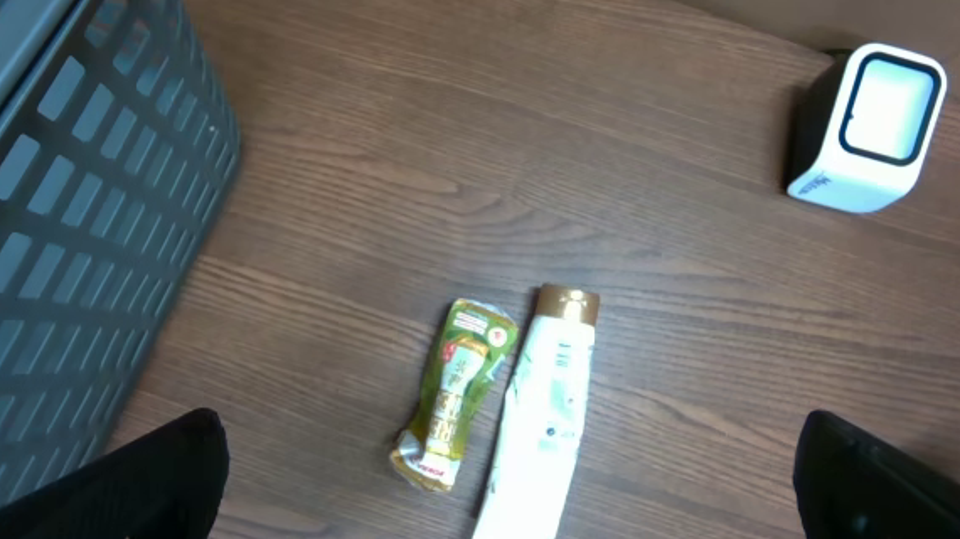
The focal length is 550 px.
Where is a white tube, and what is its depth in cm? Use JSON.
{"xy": [536, 432], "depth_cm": 40.5}
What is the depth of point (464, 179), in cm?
47.5
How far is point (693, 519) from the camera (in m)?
0.436
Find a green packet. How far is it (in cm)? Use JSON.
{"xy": [455, 389], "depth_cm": 38.3}
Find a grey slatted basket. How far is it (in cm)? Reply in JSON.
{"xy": [63, 196], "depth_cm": 24.1}
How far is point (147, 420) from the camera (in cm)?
40.6
